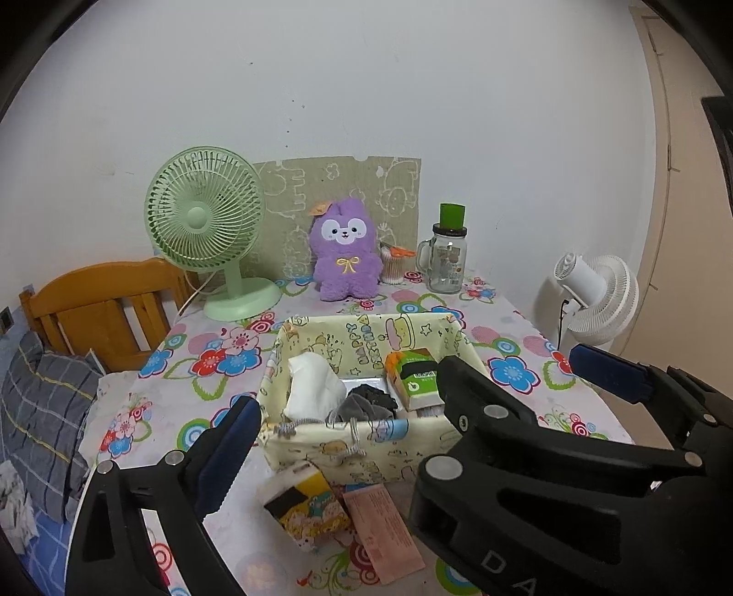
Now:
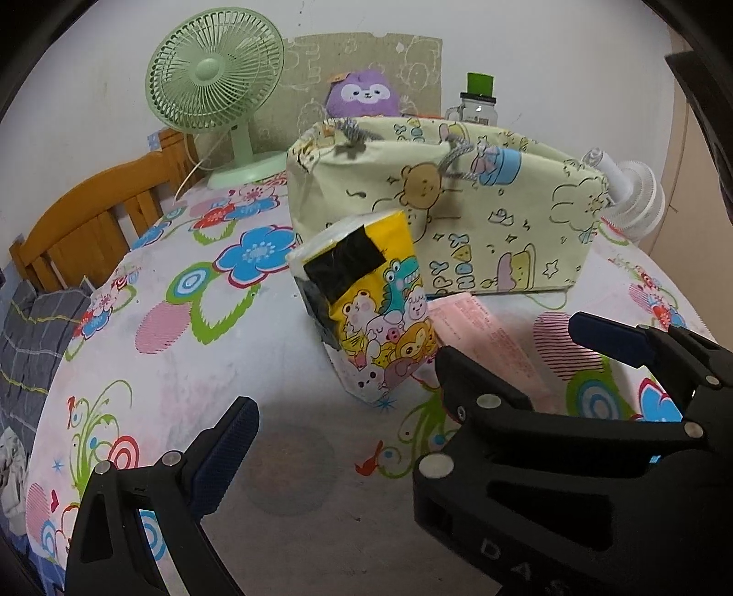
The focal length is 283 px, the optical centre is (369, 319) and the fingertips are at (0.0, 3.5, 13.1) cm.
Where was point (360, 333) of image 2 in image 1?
[297, 526]
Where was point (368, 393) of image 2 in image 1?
[304, 547]
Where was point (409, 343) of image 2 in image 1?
[327, 527]
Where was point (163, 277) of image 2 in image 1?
[172, 423]
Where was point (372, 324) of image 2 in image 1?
[304, 521]
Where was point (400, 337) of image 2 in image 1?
[321, 525]
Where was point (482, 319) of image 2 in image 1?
[384, 506]
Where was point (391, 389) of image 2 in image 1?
[318, 545]
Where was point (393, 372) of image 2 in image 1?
[319, 537]
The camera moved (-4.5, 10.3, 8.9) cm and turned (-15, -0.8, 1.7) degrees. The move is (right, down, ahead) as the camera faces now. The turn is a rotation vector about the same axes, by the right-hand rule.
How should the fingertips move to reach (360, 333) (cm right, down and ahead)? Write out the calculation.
Match in image 1: (297, 526)
Lens distortion: too large to triangulate
Estimated depth ≈ 11.3 cm
Right of the camera = (x - centre x) · depth / focal length = (360 - 369) · 11.3 / 283 = -0.4 cm
Down from the camera = (y - centre y) · depth / focal length = (333 - 319) · 11.3 / 283 = 0.6 cm
From the fingertips = (right, down, depth) - fingertips = (-0.4, 0.6, 11.3) - (0.0, 3.5, 13.1) = (-0.4, -2.9, -1.8) cm
Between the fingers? no
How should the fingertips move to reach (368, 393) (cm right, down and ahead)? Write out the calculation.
Match in image 1: (304, 547)
Lens distortion: too large to triangulate
Estimated depth ≈ 12.3 cm
Right of the camera = (x - centre x) · depth / focal length = (368 - 369) · 12.3 / 283 = 0.0 cm
Down from the camera = (y - centre y) · depth / focal length = (393 - 319) · 12.3 / 283 = 3.2 cm
From the fingertips = (right, down, depth) - fingertips = (0.0, 3.2, 12.3) - (0.0, 3.5, 13.1) = (0.0, -0.3, -0.8) cm
Between the fingers? yes
